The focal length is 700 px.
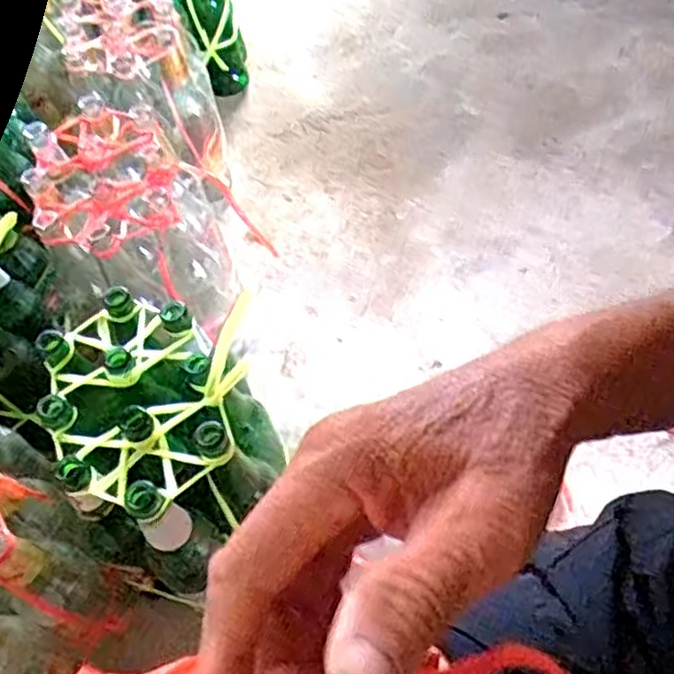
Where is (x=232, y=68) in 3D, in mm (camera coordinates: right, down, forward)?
(-185, -474, 1229)

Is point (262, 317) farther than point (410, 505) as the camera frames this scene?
Yes

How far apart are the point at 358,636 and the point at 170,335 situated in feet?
1.69

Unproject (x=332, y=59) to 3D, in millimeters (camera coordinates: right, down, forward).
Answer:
(-9, -525, 1318)

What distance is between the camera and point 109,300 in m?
0.67

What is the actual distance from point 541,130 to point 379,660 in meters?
1.12

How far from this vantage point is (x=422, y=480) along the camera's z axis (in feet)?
0.70

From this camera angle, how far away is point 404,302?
98.8 cm

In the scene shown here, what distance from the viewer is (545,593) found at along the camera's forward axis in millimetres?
333

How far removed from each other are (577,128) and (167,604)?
94.7 cm

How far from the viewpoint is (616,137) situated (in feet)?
3.73

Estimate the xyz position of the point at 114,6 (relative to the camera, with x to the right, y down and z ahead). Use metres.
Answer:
(-0.314, -0.466, 0.982)

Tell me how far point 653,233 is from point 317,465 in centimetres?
96.2

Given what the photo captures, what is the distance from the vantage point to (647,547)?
0.35 meters

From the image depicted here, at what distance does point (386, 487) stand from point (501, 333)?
2.515 ft

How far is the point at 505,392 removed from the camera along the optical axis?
0.23m

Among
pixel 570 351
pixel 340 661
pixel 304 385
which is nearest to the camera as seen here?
pixel 340 661

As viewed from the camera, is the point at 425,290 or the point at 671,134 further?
the point at 671,134

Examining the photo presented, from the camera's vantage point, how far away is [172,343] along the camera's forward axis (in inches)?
25.99

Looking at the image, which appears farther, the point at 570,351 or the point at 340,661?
the point at 570,351

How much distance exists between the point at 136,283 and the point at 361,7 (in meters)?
0.90

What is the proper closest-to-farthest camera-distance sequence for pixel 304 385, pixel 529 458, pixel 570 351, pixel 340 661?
pixel 340 661
pixel 529 458
pixel 570 351
pixel 304 385

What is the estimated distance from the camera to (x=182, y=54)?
0.96 metres
